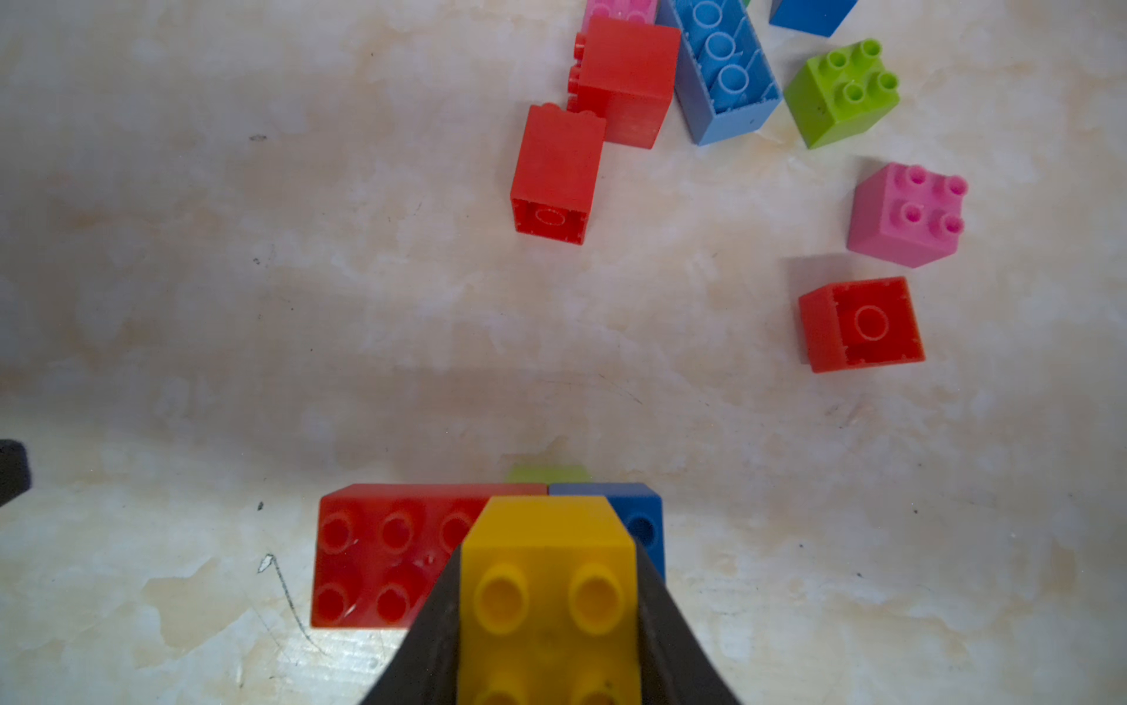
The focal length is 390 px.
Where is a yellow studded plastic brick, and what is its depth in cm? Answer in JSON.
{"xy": [549, 571], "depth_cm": 7.1}
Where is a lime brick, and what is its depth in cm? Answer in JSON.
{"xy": [839, 94], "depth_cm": 17.1}
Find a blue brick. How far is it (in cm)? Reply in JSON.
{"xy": [729, 94], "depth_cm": 17.1}
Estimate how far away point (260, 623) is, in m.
0.158
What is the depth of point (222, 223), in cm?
18.4
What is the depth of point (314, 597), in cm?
10.6
